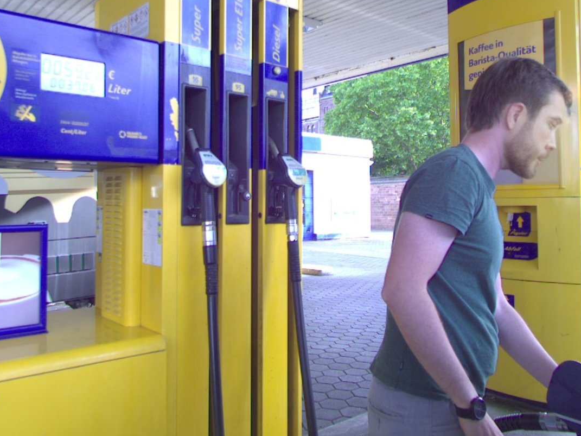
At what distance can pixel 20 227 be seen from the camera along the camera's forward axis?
4.89 m

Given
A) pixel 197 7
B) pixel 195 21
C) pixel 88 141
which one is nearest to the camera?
pixel 88 141

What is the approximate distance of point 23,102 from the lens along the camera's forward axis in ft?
3.78

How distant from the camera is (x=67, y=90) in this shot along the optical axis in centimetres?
124

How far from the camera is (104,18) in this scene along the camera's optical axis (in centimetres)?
132

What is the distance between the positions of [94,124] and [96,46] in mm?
347

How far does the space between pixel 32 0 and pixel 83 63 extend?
0.57 ft

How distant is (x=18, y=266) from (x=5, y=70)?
4.01 m

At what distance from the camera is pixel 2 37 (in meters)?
1.31

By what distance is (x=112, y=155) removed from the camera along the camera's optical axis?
4.84 feet

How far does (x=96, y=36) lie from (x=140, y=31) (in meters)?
0.12

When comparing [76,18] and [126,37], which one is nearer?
[76,18]

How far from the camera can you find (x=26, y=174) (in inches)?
191

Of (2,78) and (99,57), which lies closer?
(2,78)

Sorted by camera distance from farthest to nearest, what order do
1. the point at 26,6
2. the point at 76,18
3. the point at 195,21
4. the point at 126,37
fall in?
the point at 195,21, the point at 126,37, the point at 76,18, the point at 26,6

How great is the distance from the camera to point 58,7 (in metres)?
1.20

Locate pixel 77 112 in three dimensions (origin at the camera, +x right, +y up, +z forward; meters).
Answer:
(-0.50, 0.24, 1.24)

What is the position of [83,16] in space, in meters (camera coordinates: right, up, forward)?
(-0.53, 0.50, 1.34)

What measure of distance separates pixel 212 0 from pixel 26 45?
51 cm

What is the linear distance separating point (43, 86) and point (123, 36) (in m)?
0.24

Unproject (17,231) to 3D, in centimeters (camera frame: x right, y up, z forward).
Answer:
(-250, -11, 486)

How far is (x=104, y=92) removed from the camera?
1.51 m

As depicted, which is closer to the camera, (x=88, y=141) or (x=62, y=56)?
(x=62, y=56)
